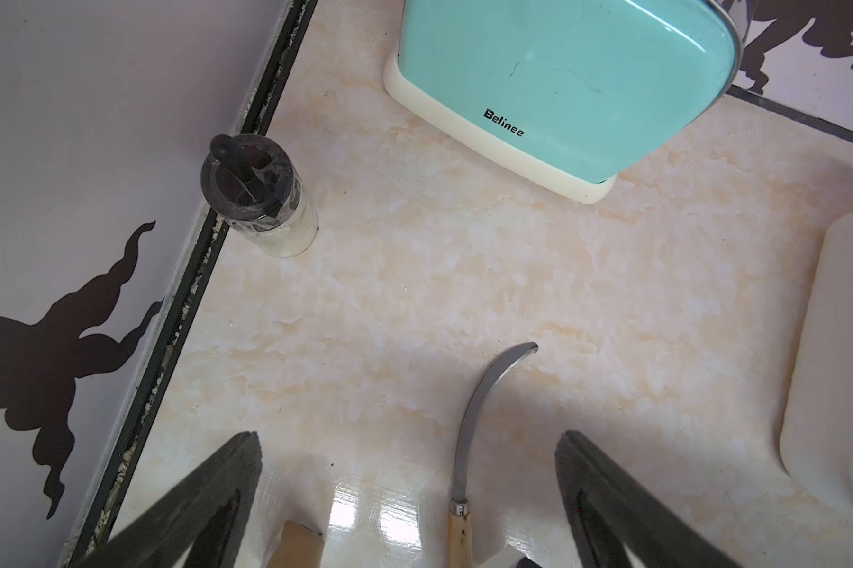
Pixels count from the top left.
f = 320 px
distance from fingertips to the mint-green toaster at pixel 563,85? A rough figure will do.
Approx. 28 centimeters
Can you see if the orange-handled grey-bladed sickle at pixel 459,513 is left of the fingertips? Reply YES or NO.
NO
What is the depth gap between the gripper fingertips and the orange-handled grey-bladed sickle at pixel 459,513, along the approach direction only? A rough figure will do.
Approx. 10 centimeters
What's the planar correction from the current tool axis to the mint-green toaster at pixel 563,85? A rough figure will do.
Right 13 centimeters; up 10 centimeters
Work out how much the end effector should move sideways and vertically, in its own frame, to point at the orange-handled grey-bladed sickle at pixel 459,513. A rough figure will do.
Right 5 centimeters; down 22 centimeters
